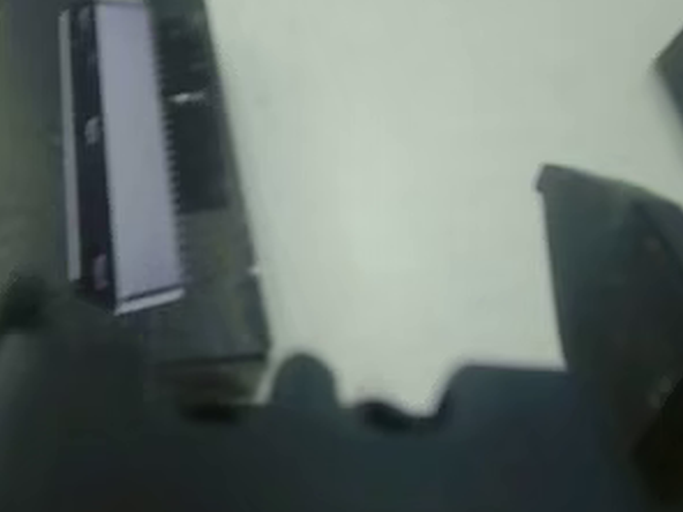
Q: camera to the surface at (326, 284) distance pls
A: 17.4 centimeters
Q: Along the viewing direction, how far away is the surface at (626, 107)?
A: 23.2 centimeters
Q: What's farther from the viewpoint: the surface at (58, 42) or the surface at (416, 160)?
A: The surface at (416, 160)
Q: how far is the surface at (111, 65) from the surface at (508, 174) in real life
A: 11.7 centimeters
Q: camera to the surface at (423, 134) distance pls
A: 20.8 centimeters
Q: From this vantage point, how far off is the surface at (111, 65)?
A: 15.8 centimeters
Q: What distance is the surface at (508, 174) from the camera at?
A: 20.7 centimeters
